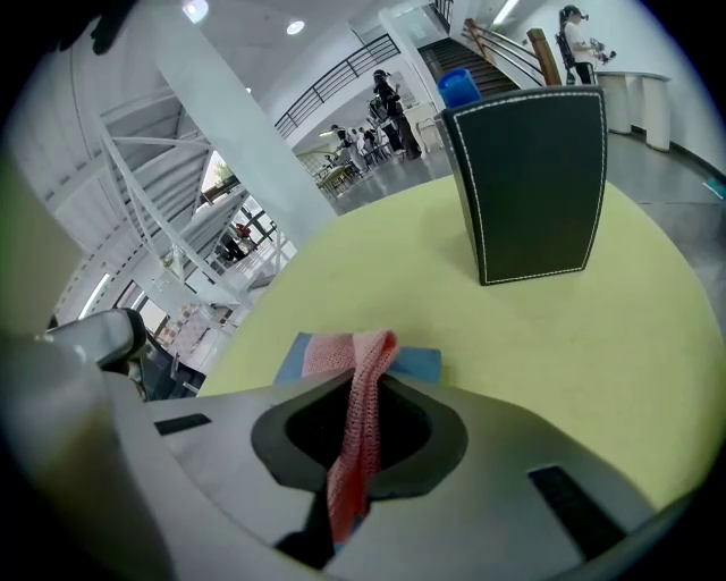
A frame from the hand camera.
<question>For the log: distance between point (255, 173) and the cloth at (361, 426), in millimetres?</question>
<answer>~1048 millimetres</answer>
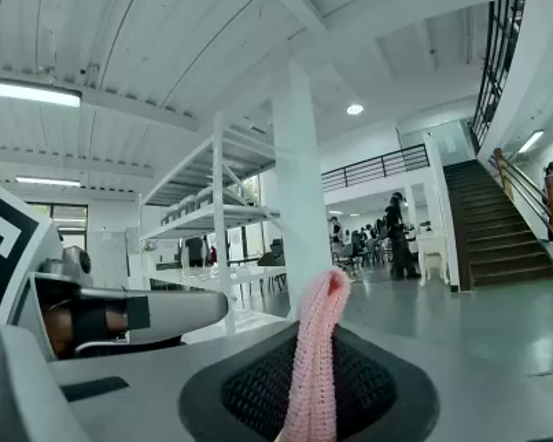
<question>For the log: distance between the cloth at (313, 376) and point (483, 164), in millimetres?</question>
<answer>~6296 millimetres</answer>
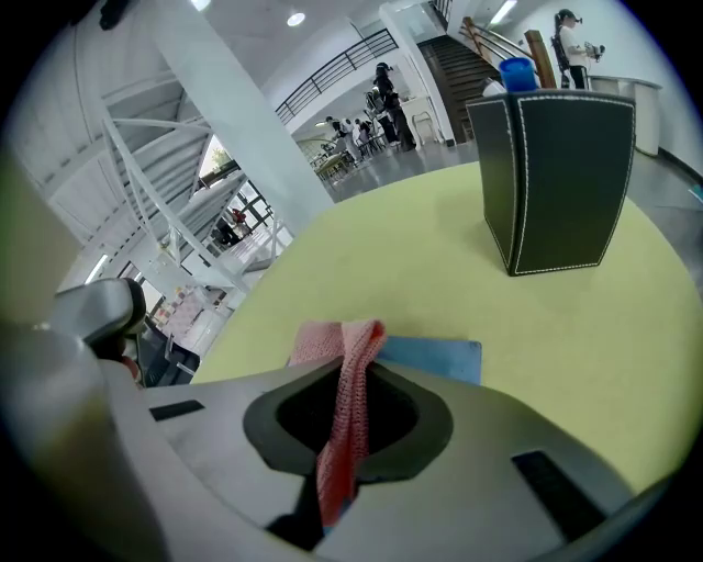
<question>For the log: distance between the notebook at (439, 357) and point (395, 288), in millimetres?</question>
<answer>~80 millimetres</answer>
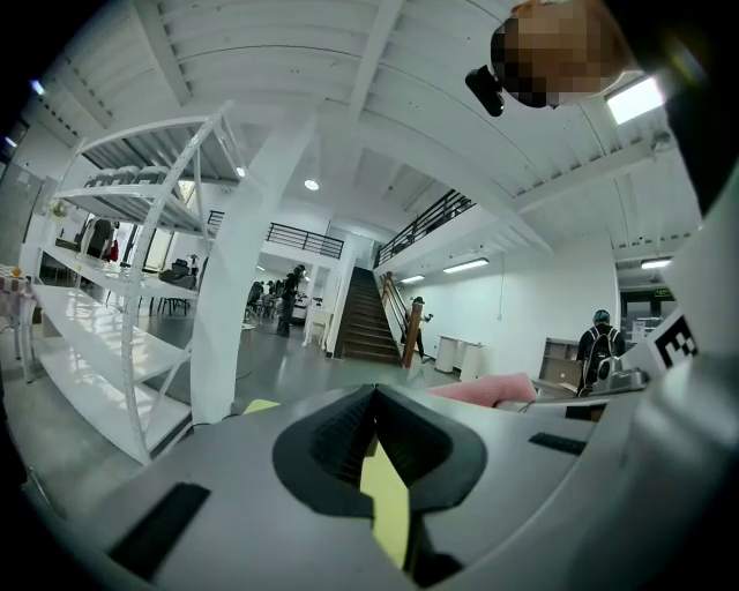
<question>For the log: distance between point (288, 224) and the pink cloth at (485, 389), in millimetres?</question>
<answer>~7121 millimetres</answer>
